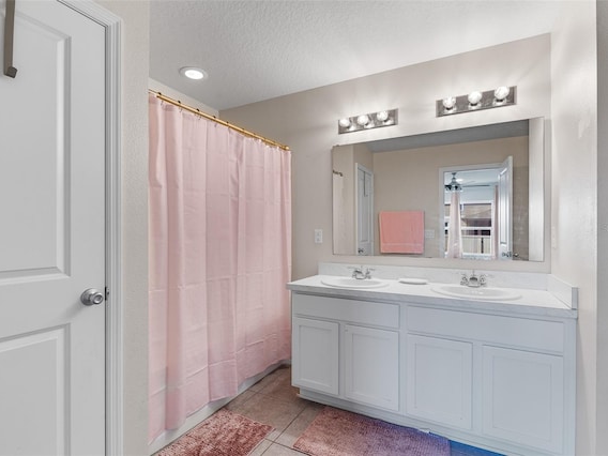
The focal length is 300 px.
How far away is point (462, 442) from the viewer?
1.70 metres

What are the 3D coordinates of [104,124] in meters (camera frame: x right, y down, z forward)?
(-0.74, -0.38, 1.10)

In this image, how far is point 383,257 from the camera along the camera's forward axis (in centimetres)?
242

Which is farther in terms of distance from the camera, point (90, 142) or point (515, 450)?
point (515, 450)

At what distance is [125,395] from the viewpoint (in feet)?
3.82

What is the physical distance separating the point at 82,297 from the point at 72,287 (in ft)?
0.16

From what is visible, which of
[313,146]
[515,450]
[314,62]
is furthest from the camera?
[313,146]

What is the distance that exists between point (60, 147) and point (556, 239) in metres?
2.47

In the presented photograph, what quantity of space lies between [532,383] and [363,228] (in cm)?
139

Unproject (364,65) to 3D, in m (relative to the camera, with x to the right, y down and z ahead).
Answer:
(0.46, -1.24, 2.33)

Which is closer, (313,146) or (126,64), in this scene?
(126,64)

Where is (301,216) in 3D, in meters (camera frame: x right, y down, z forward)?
(-0.03, -0.10, 2.78)

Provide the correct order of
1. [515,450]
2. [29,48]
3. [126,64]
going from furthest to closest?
1. [515,450]
2. [126,64]
3. [29,48]

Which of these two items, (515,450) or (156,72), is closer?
(515,450)

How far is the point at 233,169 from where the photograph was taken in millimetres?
2138

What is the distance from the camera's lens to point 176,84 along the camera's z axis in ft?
8.41

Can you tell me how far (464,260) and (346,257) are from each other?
872mm

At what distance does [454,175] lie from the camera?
2213 millimetres

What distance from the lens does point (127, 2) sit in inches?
47.0

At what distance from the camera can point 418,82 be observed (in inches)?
91.2

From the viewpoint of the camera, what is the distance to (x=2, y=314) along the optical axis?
87cm

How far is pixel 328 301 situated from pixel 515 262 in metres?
1.27

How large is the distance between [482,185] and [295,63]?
5.31 ft
